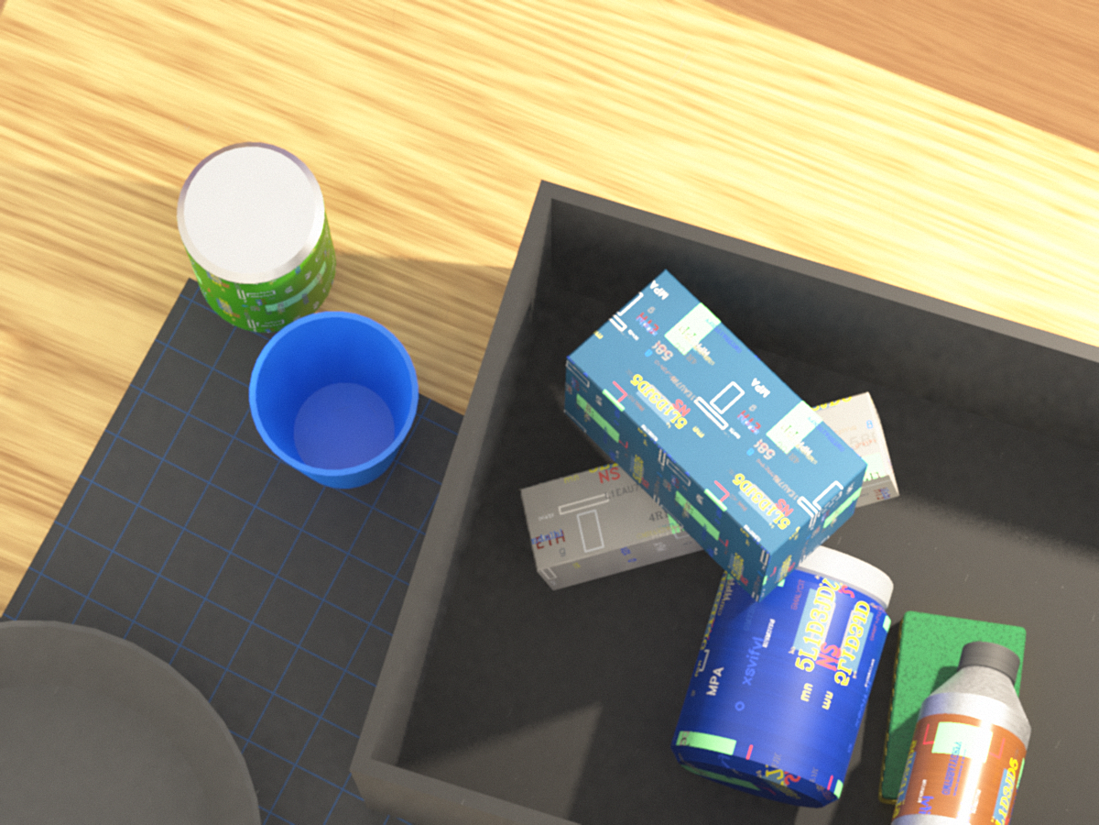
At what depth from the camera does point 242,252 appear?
171.9cm

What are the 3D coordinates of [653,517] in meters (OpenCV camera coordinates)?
(0.052, 0.053, 1.722)

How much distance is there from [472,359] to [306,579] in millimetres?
146

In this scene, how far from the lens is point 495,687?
5.836ft

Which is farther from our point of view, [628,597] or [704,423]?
[628,597]

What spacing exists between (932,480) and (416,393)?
284mm

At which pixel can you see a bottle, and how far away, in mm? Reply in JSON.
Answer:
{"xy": [967, 745], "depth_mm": 1687}

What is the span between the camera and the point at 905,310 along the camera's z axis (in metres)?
1.662

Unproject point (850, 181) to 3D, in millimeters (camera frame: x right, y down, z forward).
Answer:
(161, -124, 1843)

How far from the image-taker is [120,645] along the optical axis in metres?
1.742

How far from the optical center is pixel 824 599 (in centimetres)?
170.1

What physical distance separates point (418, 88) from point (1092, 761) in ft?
1.657

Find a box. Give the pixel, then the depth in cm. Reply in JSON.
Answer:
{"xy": [712, 435], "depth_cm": 164.5}

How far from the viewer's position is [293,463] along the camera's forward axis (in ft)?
5.613

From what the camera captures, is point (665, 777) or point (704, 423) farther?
point (665, 777)

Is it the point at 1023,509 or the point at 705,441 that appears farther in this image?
the point at 1023,509

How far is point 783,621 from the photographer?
5.573 ft

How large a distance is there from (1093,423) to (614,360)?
0.268 meters

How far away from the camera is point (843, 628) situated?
1703mm
